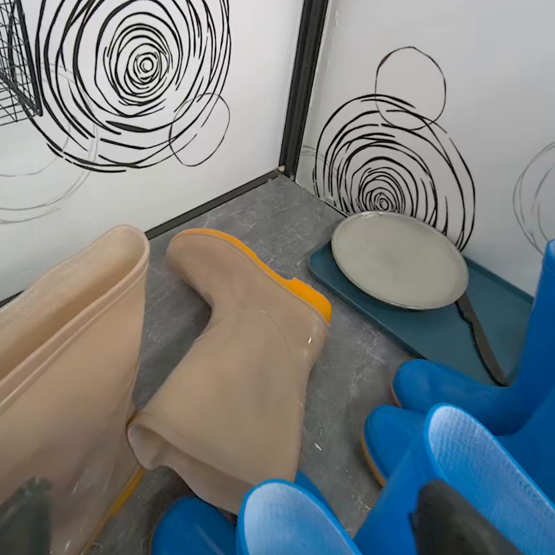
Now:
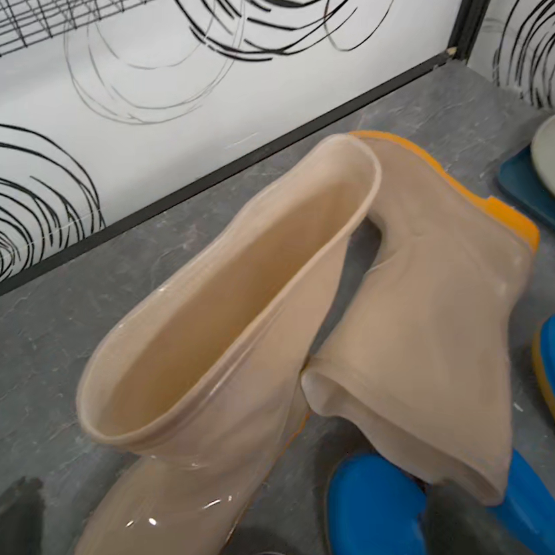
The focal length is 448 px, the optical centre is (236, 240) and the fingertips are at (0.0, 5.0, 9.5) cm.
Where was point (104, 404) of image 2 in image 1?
out of view
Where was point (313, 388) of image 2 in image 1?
[141, 443]
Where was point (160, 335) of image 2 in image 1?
out of view
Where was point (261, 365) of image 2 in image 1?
[55, 396]
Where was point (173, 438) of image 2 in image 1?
out of view
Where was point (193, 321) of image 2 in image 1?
out of view
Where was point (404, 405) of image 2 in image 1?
[211, 445]
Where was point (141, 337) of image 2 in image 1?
out of view
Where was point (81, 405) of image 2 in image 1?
out of view
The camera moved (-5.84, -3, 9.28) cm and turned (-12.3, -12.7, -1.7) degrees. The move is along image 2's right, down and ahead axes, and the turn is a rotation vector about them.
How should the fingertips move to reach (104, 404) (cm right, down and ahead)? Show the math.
In image 1: out of view, so can't triangulate
Depth: about 16.1 cm
Right of the camera: about -4.7 cm
Down from the camera: about 5.5 cm
From the fingertips = (right, down, depth) - fingertips = (-4.7, 5.5, 16.1) - (0.0, 5.0, 9.5) = (-4.7, 0.5, 6.6) cm
Would closing now pinch that exact spot? no
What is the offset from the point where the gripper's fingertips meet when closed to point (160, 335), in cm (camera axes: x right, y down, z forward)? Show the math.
In image 1: out of view, so can't triangulate
Depth: about 17.8 cm
Right of the camera: about -3.0 cm
Down from the camera: about 3.6 cm
From the fingertips = (right, down, depth) - fingertips = (-3.0, 3.6, 17.8) - (0.0, 5.0, 9.5) = (-3.0, -1.4, 8.3) cm
Would closing now pinch that exact spot? no
